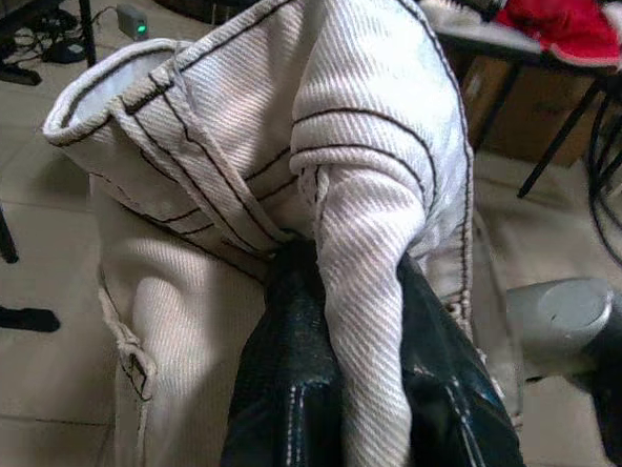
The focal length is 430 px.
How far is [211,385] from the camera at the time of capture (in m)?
0.087

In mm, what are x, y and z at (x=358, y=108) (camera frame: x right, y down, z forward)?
(8, -20, 68)

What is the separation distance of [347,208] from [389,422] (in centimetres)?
3.0

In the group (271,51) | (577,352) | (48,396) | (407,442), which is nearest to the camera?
(407,442)

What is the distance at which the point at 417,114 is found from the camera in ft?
0.237

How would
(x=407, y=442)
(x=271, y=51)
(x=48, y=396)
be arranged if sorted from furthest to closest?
(x=48, y=396)
(x=271, y=51)
(x=407, y=442)

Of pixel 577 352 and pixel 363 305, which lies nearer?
pixel 363 305

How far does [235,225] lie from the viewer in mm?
100

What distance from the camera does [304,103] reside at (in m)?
0.074

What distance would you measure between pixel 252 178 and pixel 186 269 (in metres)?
0.026

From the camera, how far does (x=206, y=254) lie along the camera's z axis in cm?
9.8

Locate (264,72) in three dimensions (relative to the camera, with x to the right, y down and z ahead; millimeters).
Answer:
(-9, -31, 82)

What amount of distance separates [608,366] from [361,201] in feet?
1.179

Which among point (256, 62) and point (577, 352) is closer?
point (256, 62)

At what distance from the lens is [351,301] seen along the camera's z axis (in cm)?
6.0

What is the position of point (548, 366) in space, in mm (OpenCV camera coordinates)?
(195, 109, 348)

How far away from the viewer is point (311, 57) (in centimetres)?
7.7

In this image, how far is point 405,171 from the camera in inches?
2.67

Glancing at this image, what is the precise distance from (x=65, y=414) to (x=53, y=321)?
19.1cm

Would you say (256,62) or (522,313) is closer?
(256,62)

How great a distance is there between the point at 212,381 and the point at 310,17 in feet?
0.243

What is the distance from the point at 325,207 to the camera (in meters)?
0.067
